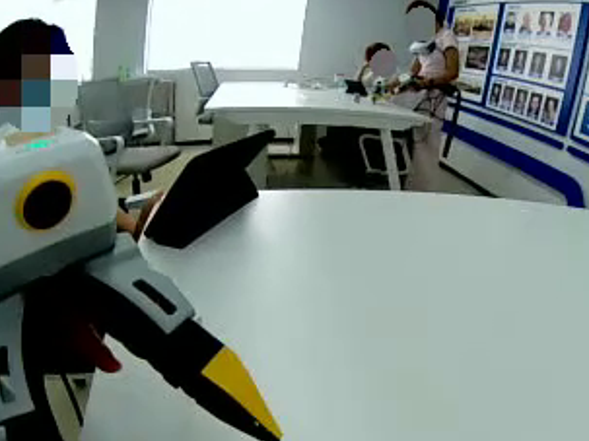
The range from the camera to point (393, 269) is 0.48 meters.
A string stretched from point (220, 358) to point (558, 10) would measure 3.39 meters.
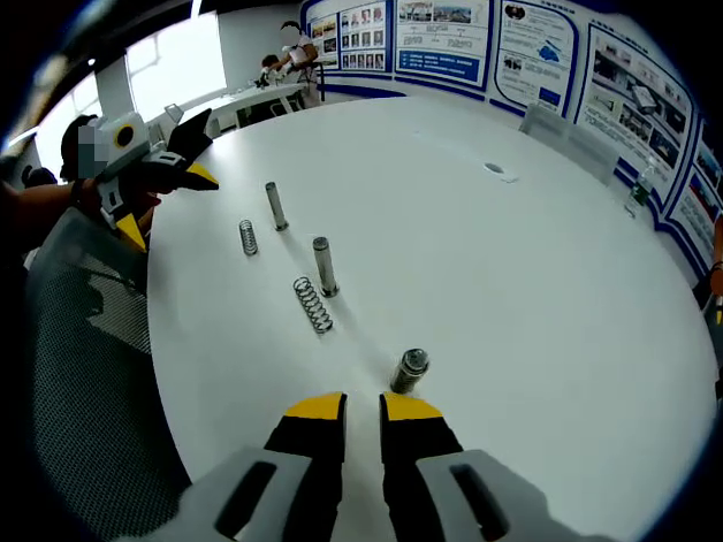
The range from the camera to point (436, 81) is 1.83 meters.
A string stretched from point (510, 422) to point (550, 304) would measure 0.14 meters.
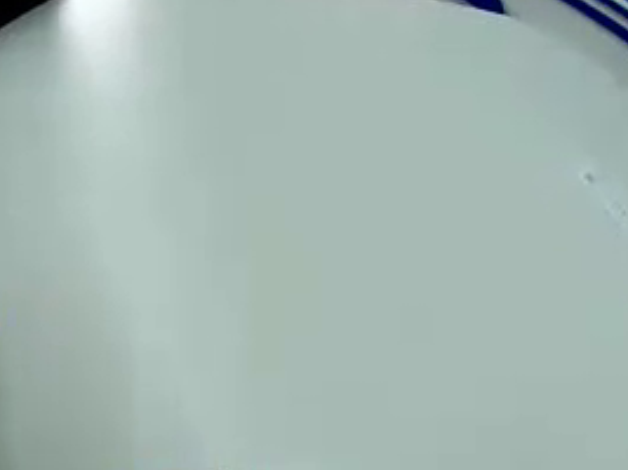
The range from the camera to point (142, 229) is 0.24 meters.
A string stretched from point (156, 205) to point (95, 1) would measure 0.36 meters.
